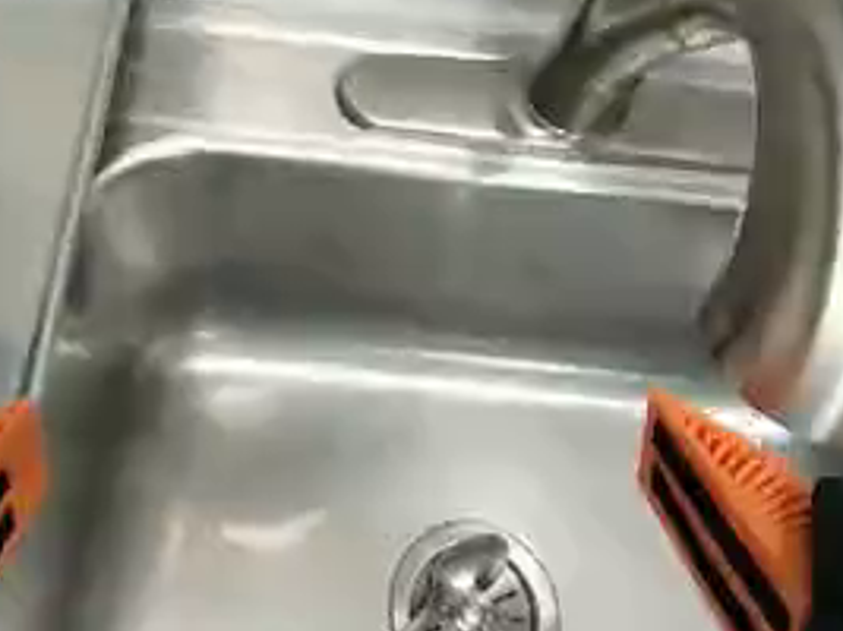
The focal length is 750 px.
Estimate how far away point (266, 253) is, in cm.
48.3
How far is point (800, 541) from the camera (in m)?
0.126
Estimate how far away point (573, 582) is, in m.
0.527
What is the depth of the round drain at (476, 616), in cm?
51.3
